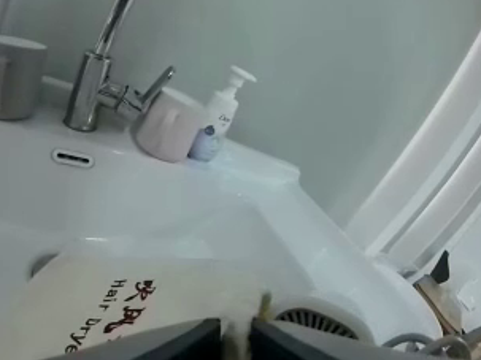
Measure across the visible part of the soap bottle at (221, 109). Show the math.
Physical size ~ 16.6 cm
Opposite edges: (196, 158), (243, 70)
Apparent size = sqrt((243 - 196)**2 + (158 - 70)**2) = 100 px
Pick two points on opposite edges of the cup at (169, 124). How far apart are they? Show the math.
Physical size ~ 7.6 cm
Opposite edges: (148, 113), (194, 138)
Apparent size = sqrt((194 - 148)**2 + (138 - 113)**2) = 52 px
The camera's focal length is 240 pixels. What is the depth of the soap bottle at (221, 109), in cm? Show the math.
Distance from the camera = focal length * physical size / apparent size = 240 * 16.6 / 100 = 39.8 cm
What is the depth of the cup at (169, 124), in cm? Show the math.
Distance from the camera = focal length * physical size / apparent size = 240 * 7.6 / 52 = 35.1 cm
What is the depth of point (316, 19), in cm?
51.2
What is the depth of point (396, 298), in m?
0.364
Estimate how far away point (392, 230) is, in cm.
122.1
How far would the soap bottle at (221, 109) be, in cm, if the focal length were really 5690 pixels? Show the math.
Distance from the camera = focal length * physical size / apparent size = 5690 * 16.6 / 100 = 944.5 cm
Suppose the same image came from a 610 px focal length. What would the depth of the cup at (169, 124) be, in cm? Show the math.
Distance from the camera = focal length * physical size / apparent size = 610 * 7.6 / 52 = 89.2 cm
